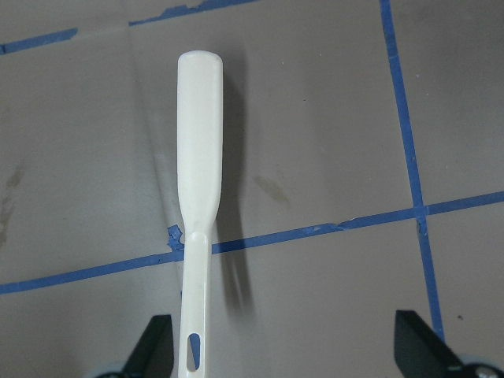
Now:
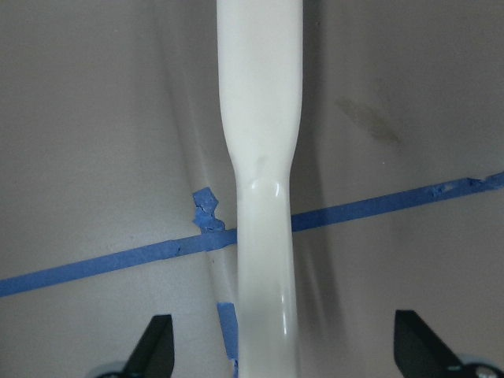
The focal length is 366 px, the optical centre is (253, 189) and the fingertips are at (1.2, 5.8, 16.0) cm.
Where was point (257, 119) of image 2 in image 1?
[195, 201]
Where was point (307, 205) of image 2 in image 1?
[234, 236]
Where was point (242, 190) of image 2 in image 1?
[186, 237]
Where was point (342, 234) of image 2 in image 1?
[254, 253]
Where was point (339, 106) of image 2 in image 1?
[254, 180]
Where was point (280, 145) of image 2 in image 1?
[207, 214]
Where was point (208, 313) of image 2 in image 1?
[175, 297]
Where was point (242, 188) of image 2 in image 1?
[186, 236]
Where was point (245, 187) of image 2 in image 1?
[188, 235]
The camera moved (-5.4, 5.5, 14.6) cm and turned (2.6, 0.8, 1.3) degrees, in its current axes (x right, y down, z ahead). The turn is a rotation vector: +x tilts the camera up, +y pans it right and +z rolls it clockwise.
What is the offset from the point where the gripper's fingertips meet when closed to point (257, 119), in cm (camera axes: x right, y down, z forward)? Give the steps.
In image 1: (195, 201)
Lens distortion: small
Corrected for the turn = (195, 201) rotated by (-2.6, -0.8, -1.3) degrees = (190, 219)
Parallax in y = 219 − 119 = 100 px
Pixels from centre = 219 − 189 = 30 px
Depth = (focal length × move down − pixels from centre × move ahead) / parallax = (366 × 5.5 − 30 × 14.6) / 100 = (2013 − 438) / 100 = 1575 / 100 = 15.8 cm
Right of the camera = (x − centre x) × depth / focal length = (257 − 253) × 15.8 / 366 = 0.2 cm
Down from the camera = (y − centre y) × depth / focal length = (119 − 189) × 15.8 / 366 = -3.0 cm
Offset = (right, down, depth) − fingertips = (0.2, -3.0, 15.8) − (1.2, 5.8, 16.0) = (-1.0, -8.8, -0.2) cm
Between the fingers? no
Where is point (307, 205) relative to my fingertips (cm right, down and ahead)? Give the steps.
In image 1: (234, 236)
Lens distortion: small
Corrected for the turn = (234, 236) rotated by (-2.6, -0.8, -1.3) degrees = (230, 254)
Parallax in x = 230 − 307 = -77 px
Pixels from centre = 230 − 253 = -23 px
Depth = (focal length × move right − pixels from centre × move ahead) / parallax = (366 × (-5.4) − (-23) × 14.6) / (-77) = (-1976.4 − (-335.8)) / (-77) = -1640.6 / (-77) = 21.3 cm
Right of the camera = (x − centre x) × depth / focal length = (307 − 253) × 21.3 / 366 = 3.1 cm
Down from the camera = (y − centre y) × depth / focal length = (205 − 189) × 21.3 / 366 = 0.9 cm
Offset = (right, down, depth) − fingertips = (3.1, 0.9, 21.3) − (1.2, 5.8, 16.0) = (1.9, -4.9, 5.3) cm
Between the fingers? no
